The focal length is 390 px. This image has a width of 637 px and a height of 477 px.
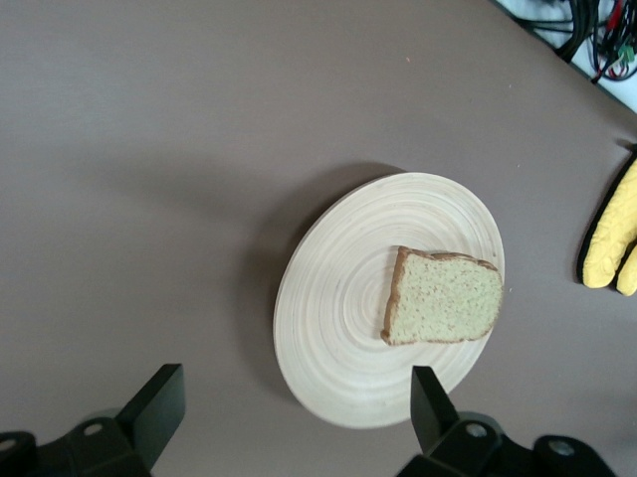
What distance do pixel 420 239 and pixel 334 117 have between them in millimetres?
173

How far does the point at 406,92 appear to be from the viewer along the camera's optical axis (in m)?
0.425

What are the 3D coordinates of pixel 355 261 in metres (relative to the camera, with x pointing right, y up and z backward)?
(0.038, -0.021, -0.430)

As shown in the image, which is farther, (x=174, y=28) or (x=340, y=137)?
(x=340, y=137)

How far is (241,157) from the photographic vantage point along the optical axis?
1.209ft

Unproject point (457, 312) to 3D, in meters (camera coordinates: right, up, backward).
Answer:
(0.167, -0.086, -0.473)

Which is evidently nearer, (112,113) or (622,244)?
(112,113)

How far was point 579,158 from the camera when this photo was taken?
0.565m

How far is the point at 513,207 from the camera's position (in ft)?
1.749

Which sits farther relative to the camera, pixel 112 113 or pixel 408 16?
pixel 408 16

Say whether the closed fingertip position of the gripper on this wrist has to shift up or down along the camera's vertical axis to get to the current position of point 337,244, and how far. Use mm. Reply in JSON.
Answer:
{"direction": "up", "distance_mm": 60}

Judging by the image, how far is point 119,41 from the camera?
0.308m

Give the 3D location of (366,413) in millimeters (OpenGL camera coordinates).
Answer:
(55, -211, -473)

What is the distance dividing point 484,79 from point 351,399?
1.377 feet

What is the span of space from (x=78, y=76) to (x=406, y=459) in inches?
24.07

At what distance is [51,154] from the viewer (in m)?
0.306

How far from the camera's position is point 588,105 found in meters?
0.546

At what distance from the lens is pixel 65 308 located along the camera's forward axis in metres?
0.335

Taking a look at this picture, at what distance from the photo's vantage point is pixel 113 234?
0.338m

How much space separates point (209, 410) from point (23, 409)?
0.543 ft

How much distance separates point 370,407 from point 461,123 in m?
0.366

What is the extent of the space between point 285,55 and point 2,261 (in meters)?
0.300

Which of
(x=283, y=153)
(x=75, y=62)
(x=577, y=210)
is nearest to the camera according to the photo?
(x=75, y=62)

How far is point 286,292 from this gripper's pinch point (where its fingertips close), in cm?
22.0

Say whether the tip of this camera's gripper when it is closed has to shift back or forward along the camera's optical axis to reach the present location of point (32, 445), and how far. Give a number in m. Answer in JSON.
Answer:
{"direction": "back", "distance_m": 0.064}

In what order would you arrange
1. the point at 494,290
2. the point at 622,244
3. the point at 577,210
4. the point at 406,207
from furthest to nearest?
the point at 622,244
the point at 577,210
the point at 494,290
the point at 406,207

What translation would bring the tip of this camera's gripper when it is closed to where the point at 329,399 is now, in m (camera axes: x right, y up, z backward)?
(0.020, -0.121, -0.284)
